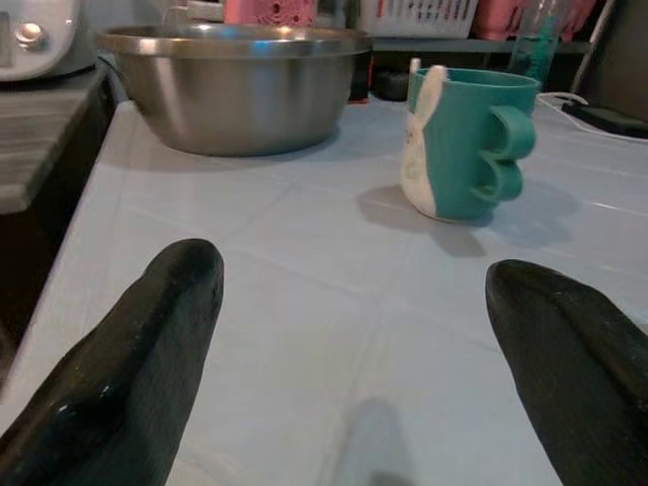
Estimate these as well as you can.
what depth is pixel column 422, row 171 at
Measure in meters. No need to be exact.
0.28 m
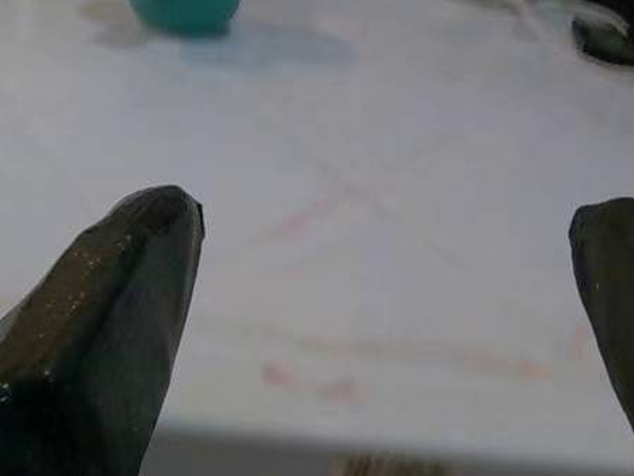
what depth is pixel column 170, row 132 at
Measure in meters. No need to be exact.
0.26 m
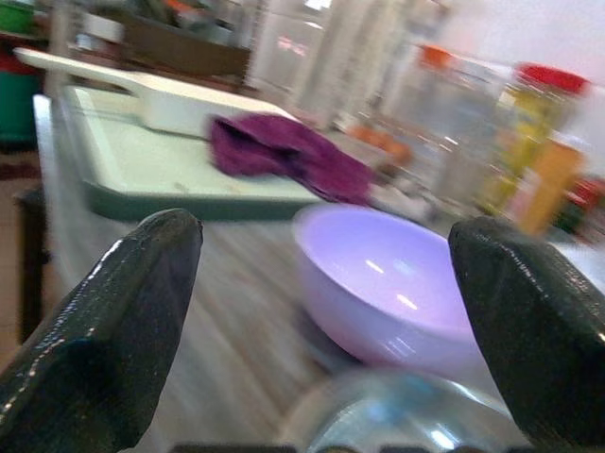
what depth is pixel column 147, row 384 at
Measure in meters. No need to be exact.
0.07 m
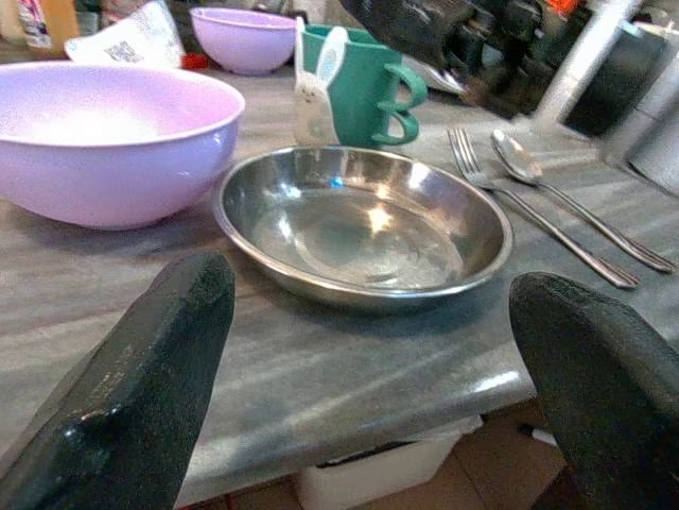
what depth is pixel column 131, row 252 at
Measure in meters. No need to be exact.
0.22 m
